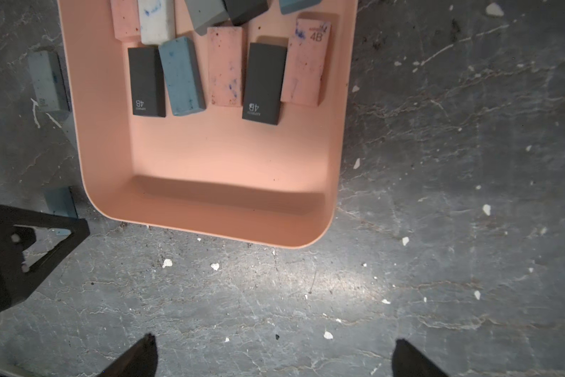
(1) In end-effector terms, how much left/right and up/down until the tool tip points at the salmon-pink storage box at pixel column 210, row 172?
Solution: Slide 5.8 cm left and 2.8 cm up.
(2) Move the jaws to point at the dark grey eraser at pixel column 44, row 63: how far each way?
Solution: Correction is 20.4 cm left and 10.5 cm up.
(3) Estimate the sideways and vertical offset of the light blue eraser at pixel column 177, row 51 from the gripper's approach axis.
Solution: It's 7.4 cm left and 10.9 cm up in the gripper's frame.
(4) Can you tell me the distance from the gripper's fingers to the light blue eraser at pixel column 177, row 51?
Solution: I'd put it at 19.1 cm.
